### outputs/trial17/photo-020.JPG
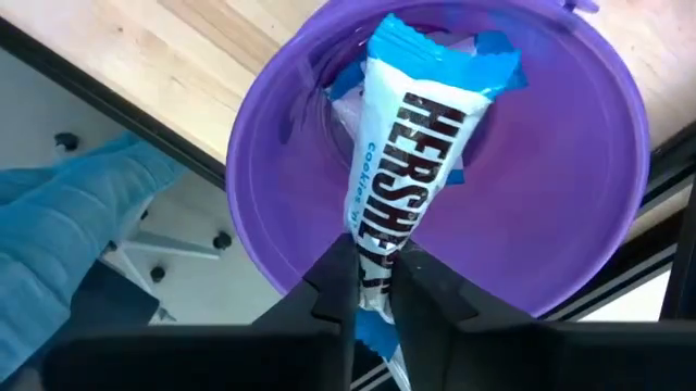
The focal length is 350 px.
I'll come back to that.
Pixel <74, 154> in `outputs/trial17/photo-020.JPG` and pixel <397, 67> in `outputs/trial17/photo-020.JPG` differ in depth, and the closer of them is pixel <397, 67> in `outputs/trial17/photo-020.JPG`.
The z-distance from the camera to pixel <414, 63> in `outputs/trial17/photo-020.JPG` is 6.8 centimeters.
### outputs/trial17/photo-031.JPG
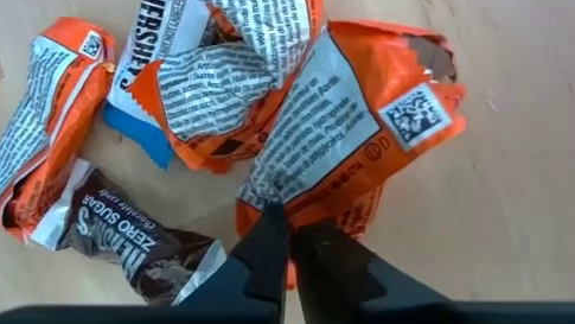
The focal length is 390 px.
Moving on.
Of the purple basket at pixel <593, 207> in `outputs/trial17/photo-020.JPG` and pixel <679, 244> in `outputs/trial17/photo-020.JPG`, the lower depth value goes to the purple basket at pixel <593, 207> in `outputs/trial17/photo-020.JPG`.
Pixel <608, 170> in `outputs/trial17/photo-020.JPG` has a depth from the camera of 12.1 centimeters.
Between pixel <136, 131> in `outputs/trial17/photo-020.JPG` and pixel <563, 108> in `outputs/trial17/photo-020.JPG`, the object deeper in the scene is pixel <136, 131> in `outputs/trial17/photo-020.JPG`.
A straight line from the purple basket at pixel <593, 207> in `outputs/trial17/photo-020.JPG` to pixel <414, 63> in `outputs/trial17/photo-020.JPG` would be 10.2 centimeters long.
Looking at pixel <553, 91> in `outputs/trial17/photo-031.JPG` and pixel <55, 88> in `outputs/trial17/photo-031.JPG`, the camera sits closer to pixel <553, 91> in `outputs/trial17/photo-031.JPG`.
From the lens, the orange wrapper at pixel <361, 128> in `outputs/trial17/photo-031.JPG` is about 8.1 centimeters away.
